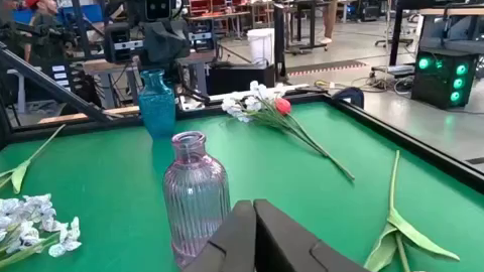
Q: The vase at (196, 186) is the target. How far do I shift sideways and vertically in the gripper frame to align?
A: Left: 2.7 cm, then down: 5.9 cm.
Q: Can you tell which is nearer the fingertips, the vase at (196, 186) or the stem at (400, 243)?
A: The vase.
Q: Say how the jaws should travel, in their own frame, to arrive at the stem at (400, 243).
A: Right: 16.4 cm, then down: 12.7 cm, then forward: 16.7 cm.
